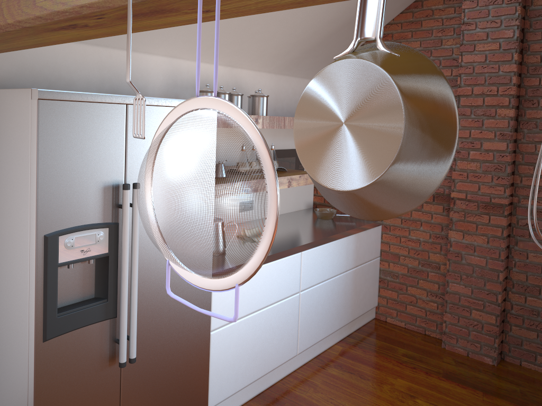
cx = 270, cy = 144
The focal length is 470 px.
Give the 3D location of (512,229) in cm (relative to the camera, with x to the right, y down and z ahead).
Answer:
(174, 61, 336)

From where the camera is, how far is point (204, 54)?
3.18 m

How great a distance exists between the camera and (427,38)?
372 centimetres

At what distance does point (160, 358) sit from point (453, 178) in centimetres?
240

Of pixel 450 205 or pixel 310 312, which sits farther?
pixel 450 205

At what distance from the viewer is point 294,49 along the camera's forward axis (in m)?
3.65

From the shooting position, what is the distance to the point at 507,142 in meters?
3.24

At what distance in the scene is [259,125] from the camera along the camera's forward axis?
276 centimetres

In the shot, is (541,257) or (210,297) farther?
(541,257)

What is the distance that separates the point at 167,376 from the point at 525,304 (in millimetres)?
2540

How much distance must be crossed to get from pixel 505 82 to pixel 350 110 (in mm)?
3216

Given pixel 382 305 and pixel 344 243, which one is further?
pixel 382 305

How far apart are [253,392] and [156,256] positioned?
1.26m

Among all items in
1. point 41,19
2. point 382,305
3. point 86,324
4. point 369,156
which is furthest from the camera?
point 382,305

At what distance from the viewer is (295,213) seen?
163 inches

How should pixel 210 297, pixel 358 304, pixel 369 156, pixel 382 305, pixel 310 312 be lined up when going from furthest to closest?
pixel 382 305, pixel 358 304, pixel 310 312, pixel 210 297, pixel 369 156

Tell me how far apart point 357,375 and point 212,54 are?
2.39 meters

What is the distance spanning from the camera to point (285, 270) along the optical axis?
2963 mm

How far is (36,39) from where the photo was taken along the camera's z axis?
1253mm

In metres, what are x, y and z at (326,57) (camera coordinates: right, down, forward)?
(0.48, -0.75, 4.01)

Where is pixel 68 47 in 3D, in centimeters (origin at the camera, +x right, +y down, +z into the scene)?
(-110, -52, 251)

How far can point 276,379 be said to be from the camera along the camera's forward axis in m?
2.99

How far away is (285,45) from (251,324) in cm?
199
